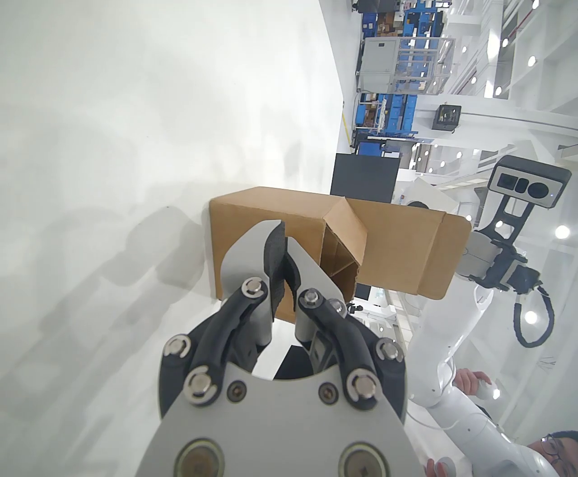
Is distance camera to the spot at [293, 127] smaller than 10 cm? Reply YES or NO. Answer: NO
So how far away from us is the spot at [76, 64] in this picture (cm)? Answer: Roughly 6.8 cm.
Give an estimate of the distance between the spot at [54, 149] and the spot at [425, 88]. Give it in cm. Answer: roughly 787.7 cm
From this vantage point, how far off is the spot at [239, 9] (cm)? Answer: 13.7 cm.
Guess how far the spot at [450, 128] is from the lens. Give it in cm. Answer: I'd estimate 642.6 cm.
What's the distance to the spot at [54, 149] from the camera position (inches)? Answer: Looks like 2.7 in.
